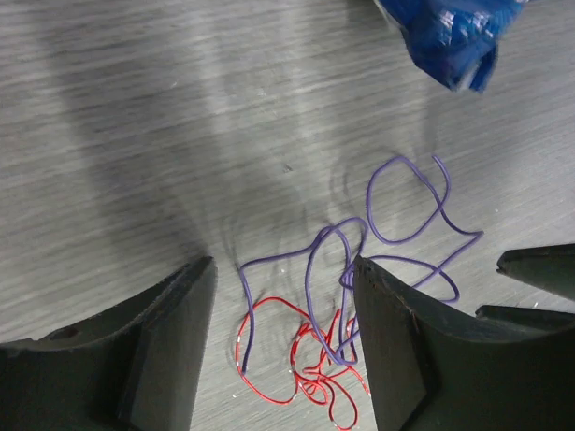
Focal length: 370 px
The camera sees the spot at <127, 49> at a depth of 4.1 inches.
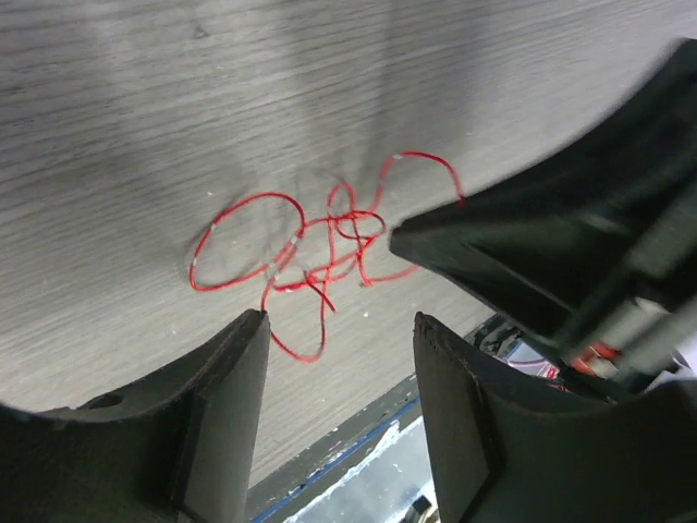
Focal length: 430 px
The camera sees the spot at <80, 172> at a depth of 4.7 inches.
